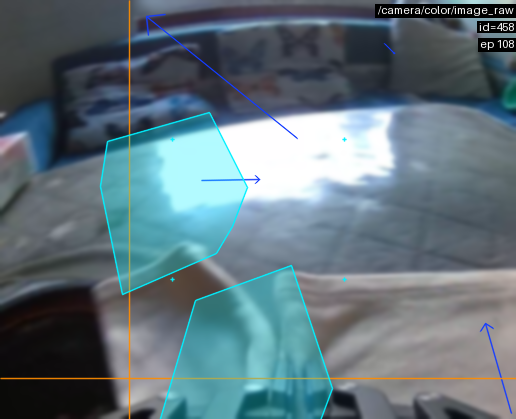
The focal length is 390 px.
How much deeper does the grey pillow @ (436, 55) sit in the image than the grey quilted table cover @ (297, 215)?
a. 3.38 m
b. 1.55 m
b.

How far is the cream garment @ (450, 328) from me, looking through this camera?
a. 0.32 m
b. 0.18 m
b.

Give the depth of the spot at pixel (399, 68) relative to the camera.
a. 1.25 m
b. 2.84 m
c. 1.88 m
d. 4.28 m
c.

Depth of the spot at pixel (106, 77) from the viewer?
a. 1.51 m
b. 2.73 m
a.

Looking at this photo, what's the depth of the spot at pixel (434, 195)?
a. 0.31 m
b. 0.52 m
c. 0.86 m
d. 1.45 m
a.

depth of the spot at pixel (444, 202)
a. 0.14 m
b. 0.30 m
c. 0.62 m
b.

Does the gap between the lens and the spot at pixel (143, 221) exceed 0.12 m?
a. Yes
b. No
a.

